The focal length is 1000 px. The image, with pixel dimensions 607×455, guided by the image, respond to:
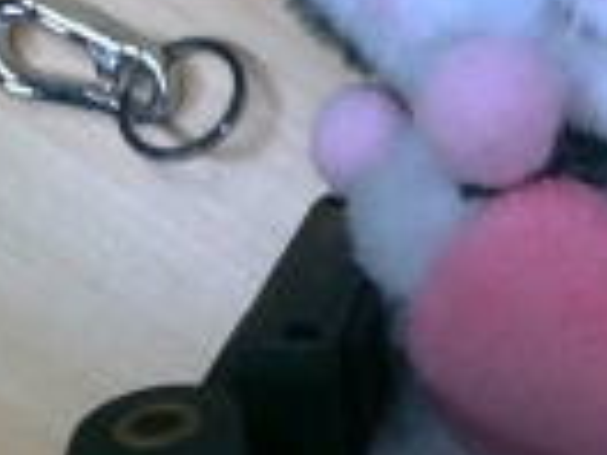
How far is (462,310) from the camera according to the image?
0.073 metres

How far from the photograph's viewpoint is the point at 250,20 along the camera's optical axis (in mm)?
229

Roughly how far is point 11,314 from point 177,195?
0.051m

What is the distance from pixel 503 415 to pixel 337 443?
1.3 cm

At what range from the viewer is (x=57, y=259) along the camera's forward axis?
25.0 centimetres

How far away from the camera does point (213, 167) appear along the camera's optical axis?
0.768 ft

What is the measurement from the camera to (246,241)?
23.2 centimetres

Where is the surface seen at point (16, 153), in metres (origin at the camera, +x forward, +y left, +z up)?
(0.253, 0.064, 0.017)

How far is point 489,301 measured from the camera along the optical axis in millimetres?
71

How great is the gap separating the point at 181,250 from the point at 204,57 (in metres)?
0.044

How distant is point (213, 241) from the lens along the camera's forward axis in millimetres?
235

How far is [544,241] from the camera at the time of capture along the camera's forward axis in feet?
0.231

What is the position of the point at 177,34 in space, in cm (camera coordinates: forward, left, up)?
(23.6, 2.7, 4.3)

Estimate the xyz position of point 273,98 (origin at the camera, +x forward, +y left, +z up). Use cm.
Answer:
(22.8, 0.5, 2.8)

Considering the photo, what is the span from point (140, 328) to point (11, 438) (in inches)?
1.70

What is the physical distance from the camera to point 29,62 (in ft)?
0.821
